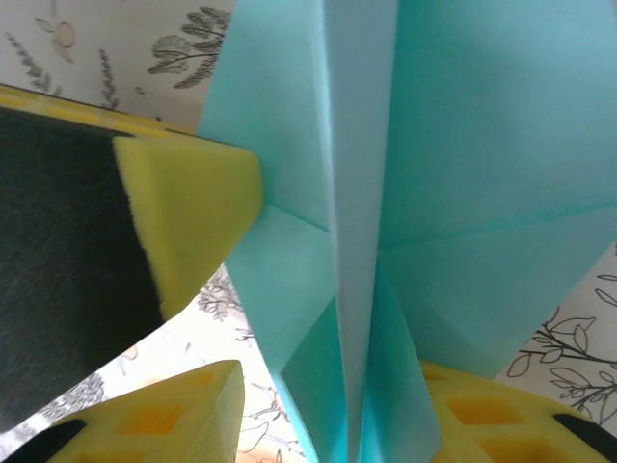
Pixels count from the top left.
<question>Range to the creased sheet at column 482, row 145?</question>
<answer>Around 7.9 centimetres</answer>
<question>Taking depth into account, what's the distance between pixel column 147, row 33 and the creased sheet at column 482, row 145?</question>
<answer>Around 9.4 centimetres</answer>
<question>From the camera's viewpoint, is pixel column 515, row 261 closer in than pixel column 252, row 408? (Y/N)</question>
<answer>Y</answer>
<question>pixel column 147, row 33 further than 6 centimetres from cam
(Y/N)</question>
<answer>Y</answer>
